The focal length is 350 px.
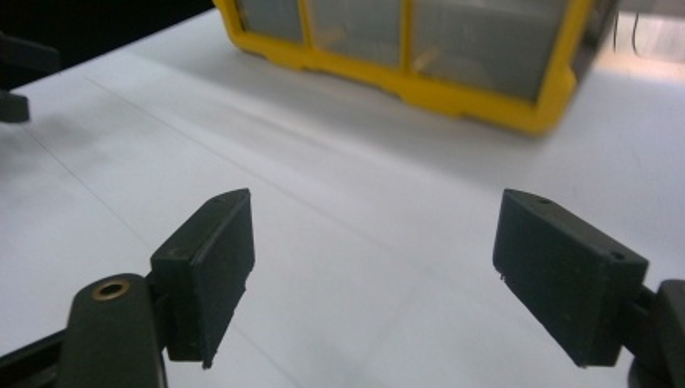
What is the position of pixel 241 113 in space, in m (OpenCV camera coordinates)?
(-0.102, -0.081, 0.356)

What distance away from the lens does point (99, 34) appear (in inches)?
33.85

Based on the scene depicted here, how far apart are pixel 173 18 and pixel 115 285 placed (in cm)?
108.5

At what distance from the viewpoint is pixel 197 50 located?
18.95 inches

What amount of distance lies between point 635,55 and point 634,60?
0.039 ft

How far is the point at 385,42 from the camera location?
0.33 meters

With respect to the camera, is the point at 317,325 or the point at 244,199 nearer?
the point at 244,199

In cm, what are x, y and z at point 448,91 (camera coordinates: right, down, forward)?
(9.0, -8.7, 29.8)

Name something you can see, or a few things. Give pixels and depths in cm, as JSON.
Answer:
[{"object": "organizer", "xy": [485, 97], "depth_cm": 28.4}]

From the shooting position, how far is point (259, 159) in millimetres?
302

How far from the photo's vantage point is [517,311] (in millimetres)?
189

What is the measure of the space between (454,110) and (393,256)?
15.4 centimetres

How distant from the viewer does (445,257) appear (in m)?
0.22

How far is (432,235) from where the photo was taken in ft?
0.75

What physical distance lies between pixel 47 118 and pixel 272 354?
0.39 meters

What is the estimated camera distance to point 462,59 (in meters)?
0.29

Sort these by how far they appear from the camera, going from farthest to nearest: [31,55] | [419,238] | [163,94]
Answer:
[163,94]
[31,55]
[419,238]

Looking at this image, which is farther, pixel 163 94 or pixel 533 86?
pixel 163 94
